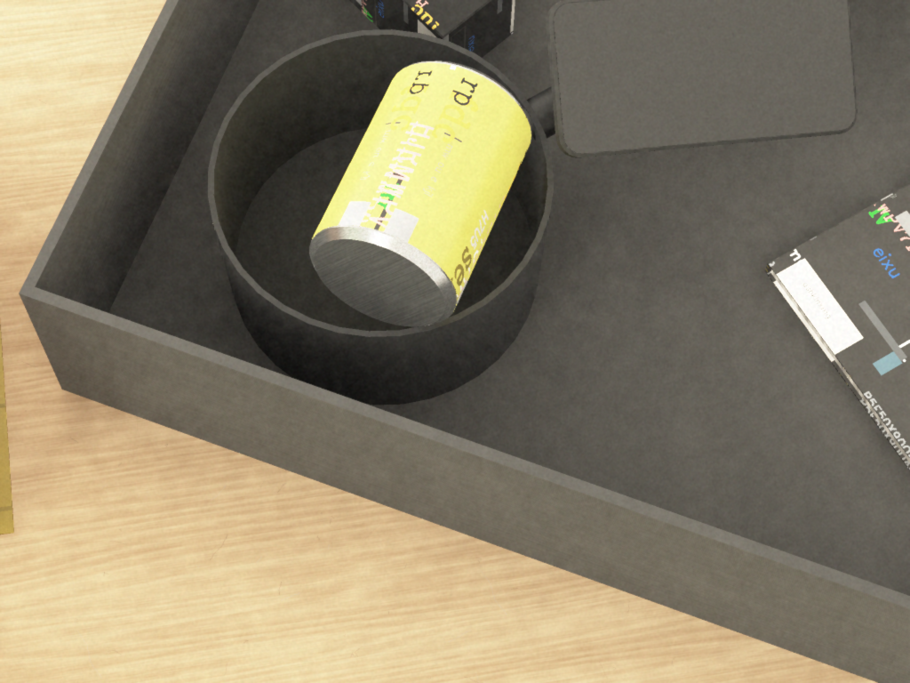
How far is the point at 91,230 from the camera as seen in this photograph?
1.003m

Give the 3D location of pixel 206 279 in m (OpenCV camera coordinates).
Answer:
(-0.132, -0.033, 1.083)

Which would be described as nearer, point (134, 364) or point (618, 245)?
point (134, 364)

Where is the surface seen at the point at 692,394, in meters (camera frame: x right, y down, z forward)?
(0.124, 0.027, 1.059)

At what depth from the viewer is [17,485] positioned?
3.410 ft

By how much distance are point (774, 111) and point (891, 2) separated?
185 mm

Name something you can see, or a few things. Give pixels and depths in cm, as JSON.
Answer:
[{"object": "can", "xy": [421, 194], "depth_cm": 93.0}]

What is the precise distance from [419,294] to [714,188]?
236 mm

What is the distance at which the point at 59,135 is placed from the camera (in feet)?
3.672

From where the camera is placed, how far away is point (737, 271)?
42.81 inches

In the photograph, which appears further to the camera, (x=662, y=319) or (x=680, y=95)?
(x=662, y=319)

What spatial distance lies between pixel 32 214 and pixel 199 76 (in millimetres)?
117

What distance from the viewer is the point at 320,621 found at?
1013mm

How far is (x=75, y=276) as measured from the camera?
1.003 meters

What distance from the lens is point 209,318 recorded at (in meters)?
1.074

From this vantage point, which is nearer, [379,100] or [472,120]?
[472,120]

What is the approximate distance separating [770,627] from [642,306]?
18.9cm

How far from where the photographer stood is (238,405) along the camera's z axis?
97.9 cm
